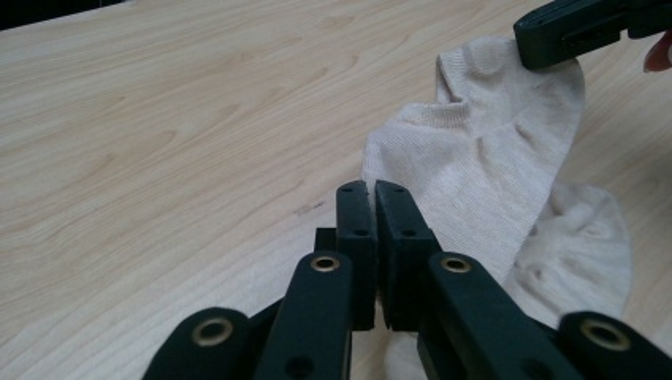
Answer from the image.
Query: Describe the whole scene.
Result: Pale, soft socks lie on a light wood-grain surface, with one partly lifted. A dark gripper extends from the bottom of the view, while another dark tool tip touches the fabric at the upper right. Part of a person's finger is visible at the right edge.
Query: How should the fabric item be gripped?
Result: Pinch a fold or edge of the soft fabric gently between the jaws, since it bends easily and won't hold its shape.
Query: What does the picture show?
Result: Dark gripper jaws reach toward pale socks on a light wood-grain surface.
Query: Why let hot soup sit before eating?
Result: Letting it cool a little helps you avoid burning your mouth.
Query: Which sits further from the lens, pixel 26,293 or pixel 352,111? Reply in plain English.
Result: Pixel 352,111.
